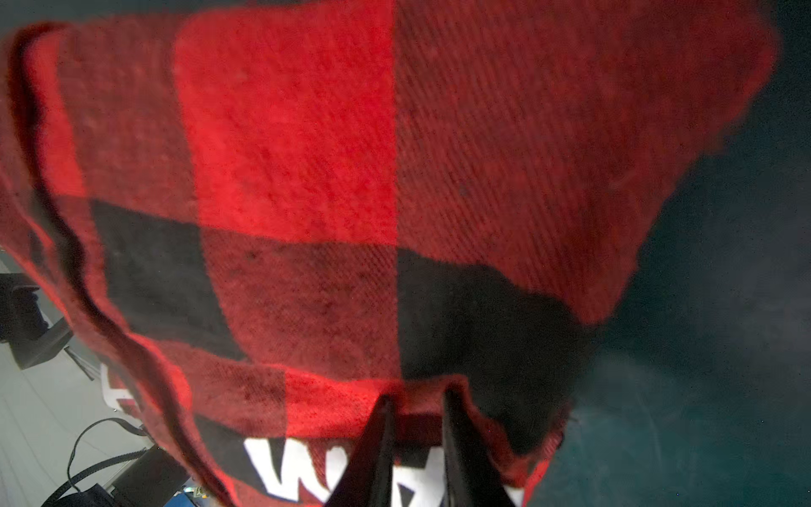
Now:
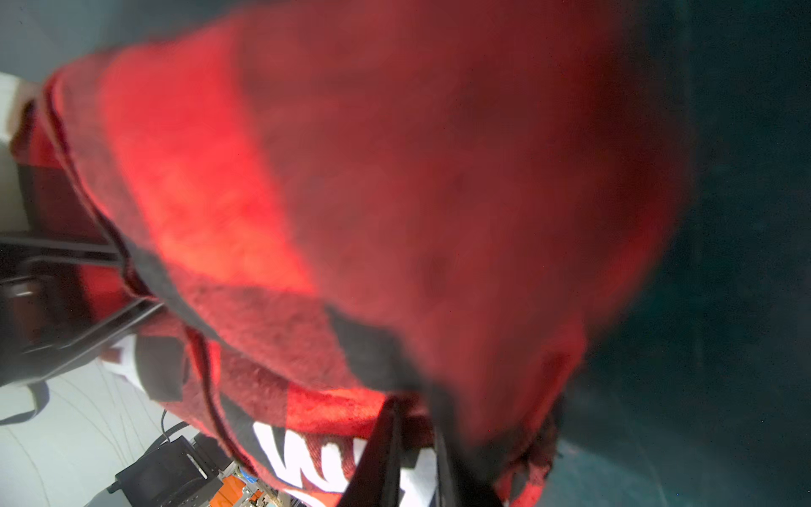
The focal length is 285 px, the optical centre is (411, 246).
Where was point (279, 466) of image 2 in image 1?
[273, 481]
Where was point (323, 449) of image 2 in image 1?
[328, 453]
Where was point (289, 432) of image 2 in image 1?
[290, 442]
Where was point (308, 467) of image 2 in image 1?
[308, 476]
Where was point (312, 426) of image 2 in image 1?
[316, 431]
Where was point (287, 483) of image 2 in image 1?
[279, 499]
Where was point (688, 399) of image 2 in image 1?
[688, 352]
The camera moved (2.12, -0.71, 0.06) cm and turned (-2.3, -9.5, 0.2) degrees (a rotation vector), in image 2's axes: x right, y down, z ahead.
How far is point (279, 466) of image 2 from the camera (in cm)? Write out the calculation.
Match in image 1: (273, 481)
Lens distortion: small, but non-square pixels can throw off triangulation
Depth by eye ≈ 12.6 cm
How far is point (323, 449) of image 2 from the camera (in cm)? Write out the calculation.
Match in image 1: (328, 453)
Lens distortion: small, but non-square pixels can throw off triangulation
Depth by eye ≈ 11.2 cm
